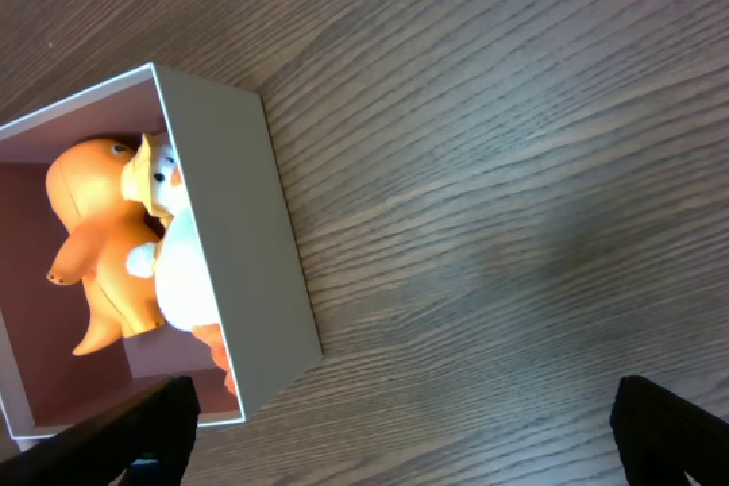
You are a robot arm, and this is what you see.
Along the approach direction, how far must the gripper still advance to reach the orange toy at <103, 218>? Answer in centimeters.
19.6
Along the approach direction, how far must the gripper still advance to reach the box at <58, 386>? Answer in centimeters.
16.1
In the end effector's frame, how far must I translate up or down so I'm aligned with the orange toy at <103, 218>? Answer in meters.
down: 0.035
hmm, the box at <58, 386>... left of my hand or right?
left
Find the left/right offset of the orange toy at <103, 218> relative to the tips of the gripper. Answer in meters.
left: 0.198
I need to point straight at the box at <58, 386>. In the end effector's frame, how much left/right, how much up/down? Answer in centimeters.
left: 23.9 and down: 14.8
